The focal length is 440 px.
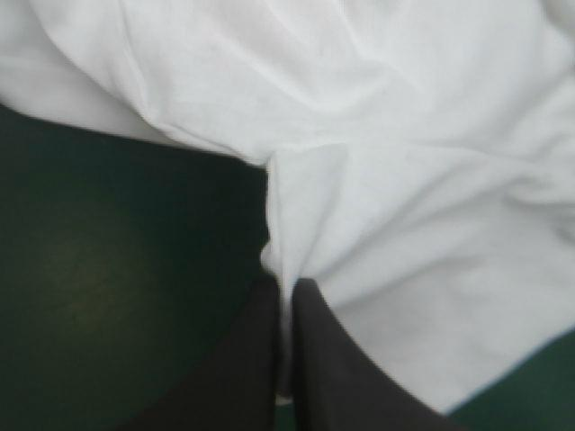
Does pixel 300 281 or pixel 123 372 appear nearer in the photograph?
pixel 300 281

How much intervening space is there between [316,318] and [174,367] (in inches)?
5.16

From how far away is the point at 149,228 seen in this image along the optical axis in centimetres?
19.1

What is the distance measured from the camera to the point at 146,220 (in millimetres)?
190

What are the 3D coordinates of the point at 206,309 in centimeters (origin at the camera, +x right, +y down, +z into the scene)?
(-3.6, 4.2, 20.1)

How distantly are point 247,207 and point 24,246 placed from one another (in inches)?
3.67

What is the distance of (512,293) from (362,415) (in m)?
0.176

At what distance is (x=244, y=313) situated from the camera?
0.097 m

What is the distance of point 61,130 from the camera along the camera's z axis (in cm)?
17.9

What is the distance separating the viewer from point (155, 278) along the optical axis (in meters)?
0.196

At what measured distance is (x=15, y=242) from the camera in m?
0.186

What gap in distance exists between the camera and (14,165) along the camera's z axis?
0.180 meters

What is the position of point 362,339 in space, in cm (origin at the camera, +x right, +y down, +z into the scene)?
(3.1, 5.2, 18.9)

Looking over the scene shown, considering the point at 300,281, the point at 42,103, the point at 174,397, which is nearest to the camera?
the point at 174,397

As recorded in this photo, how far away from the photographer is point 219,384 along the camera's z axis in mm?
72

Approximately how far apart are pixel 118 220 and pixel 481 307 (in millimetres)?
166

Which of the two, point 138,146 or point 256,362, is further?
point 138,146

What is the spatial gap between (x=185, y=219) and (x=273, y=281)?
8.8cm

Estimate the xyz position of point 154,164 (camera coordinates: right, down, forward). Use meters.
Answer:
(-0.056, -0.021, 0.185)

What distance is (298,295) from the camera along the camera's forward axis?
105 mm

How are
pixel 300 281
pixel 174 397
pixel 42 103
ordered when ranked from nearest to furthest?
1. pixel 174 397
2. pixel 300 281
3. pixel 42 103

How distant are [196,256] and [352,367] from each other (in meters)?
0.129

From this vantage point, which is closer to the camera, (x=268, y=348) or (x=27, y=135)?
(x=268, y=348)
